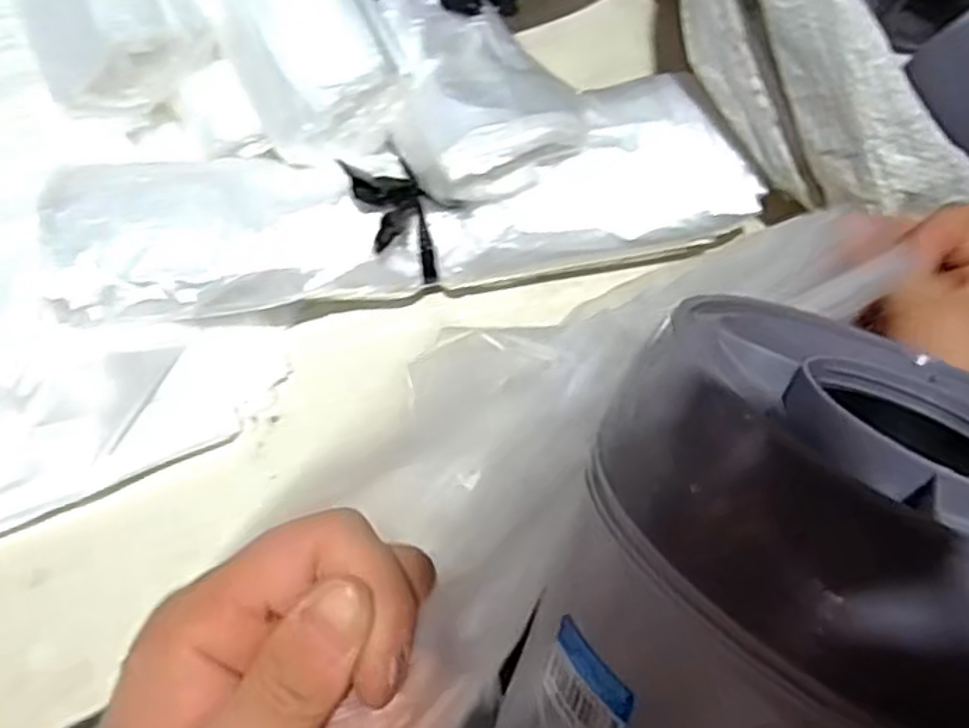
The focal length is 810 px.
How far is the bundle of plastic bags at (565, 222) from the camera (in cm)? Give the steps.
Endpoints: (45, 263), (746, 157)
Real size ≈ 39.6 cm
Apparent size = √((746 - 45)² + (263 - 157)²) = 709 px
Distance = focal length × real size / apparent size = 810 × 39.6 / 709 = 45.2 cm
